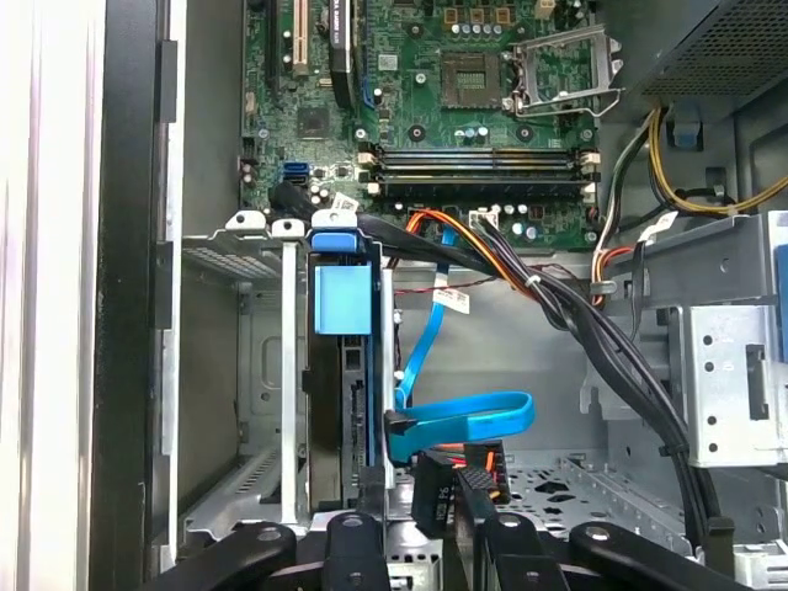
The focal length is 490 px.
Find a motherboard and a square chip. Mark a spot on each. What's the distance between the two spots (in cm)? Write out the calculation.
Motherboard: at (382, 104), depth ≈ 33.8 cm
Square chip: at (310, 117), depth ≈ 33.5 cm
Difference across the image ≈ 5.0 cm
Depth difference = 33.8 − 33.5 = 0.3 cm
Straight-line distance = √(difference across the image² + depth difference²) = √(5.0² + 0.3²) = 5.0 cm
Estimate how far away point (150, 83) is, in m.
0.174
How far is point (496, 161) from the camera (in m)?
0.330
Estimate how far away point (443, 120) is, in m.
0.338
